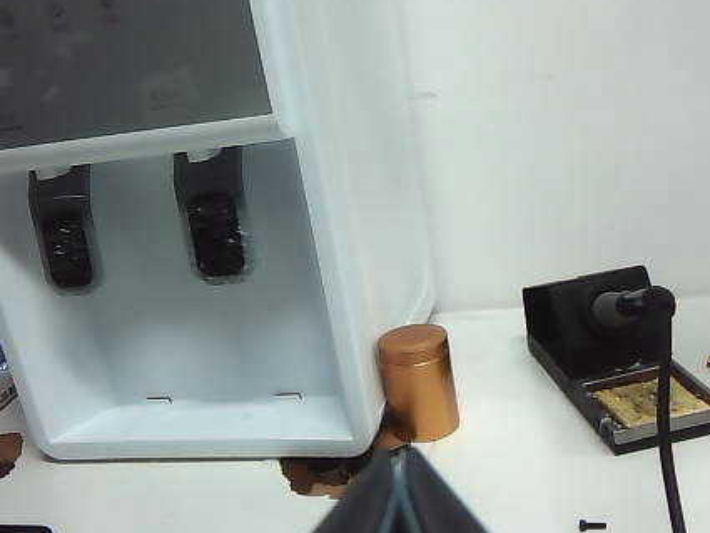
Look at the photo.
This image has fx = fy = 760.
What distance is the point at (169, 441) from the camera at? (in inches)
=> 20 inches
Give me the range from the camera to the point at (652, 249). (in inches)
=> 25 inches
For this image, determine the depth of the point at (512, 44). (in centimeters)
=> 60 centimeters
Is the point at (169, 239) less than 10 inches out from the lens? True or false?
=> false
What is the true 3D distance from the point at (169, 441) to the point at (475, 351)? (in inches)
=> 9 inches
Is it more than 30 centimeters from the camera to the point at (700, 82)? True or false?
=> true
